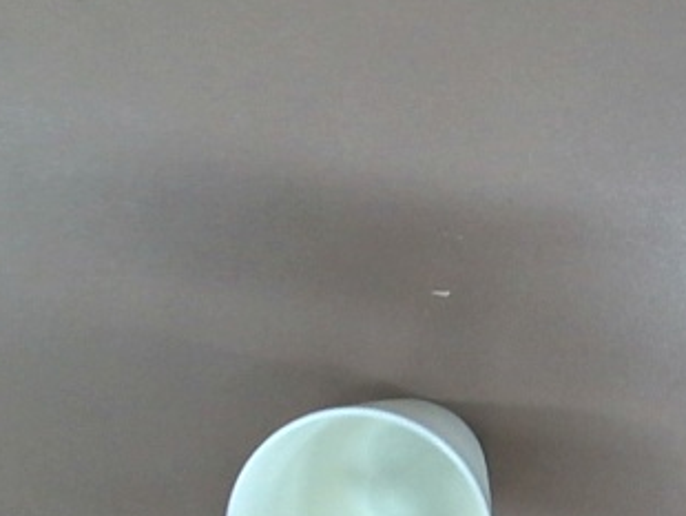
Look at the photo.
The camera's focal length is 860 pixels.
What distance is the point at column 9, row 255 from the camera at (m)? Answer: 0.351 m
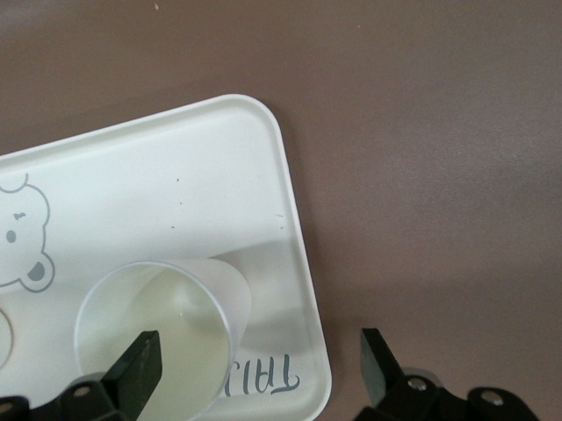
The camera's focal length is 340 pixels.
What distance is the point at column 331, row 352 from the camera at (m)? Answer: 0.227 m
